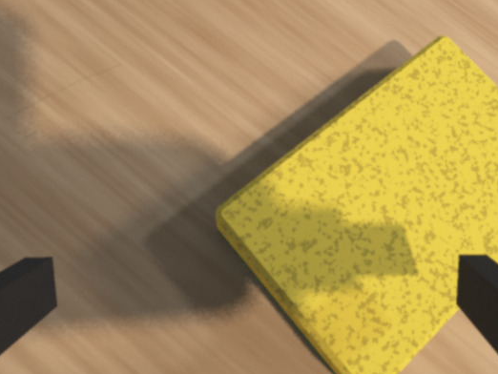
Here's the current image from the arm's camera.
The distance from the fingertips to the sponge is 5.3 centimetres.
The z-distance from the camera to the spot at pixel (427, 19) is 19.8 centimetres.
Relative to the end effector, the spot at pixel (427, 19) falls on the right.
